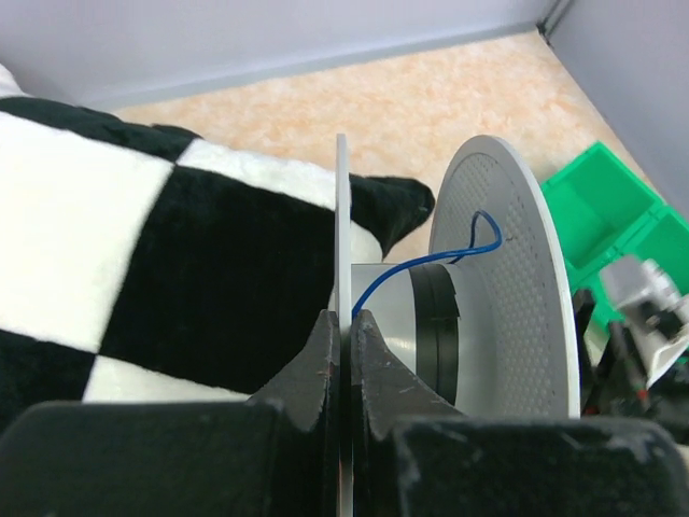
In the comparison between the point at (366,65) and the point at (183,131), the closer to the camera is the point at (183,131).
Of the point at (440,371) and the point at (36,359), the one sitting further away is the point at (36,359).
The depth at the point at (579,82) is 33.9 inches.
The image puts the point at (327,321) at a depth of 5.0 inches.
